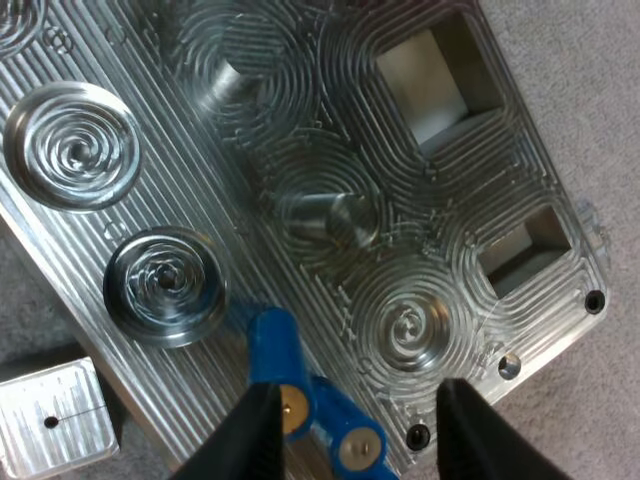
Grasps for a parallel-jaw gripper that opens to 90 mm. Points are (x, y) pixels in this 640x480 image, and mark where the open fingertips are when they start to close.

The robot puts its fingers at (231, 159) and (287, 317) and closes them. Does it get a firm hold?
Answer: No

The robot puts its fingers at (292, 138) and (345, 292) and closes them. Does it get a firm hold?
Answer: Yes

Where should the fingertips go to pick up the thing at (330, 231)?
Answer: [[318, 274], [321, 159]]

